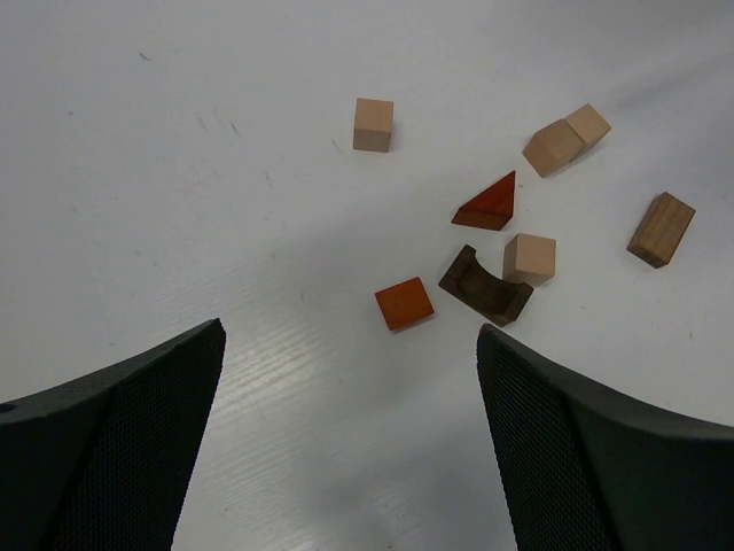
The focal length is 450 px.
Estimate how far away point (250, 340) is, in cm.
33.2
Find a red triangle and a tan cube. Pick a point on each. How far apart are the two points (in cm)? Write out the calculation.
Red triangle: at (490, 209), depth ≈ 34.1 cm
Tan cube: at (529, 253), depth ≈ 33.3 cm
Gap across the image ≈ 4.3 cm
Depth gap = 34.1 - 33.3 = 0.8 cm
Distance = √(gap across the image² + depth gap²) = √(4.3² + 0.8²) = 4.4 cm
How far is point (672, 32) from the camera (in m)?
0.441
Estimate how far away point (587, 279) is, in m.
0.362
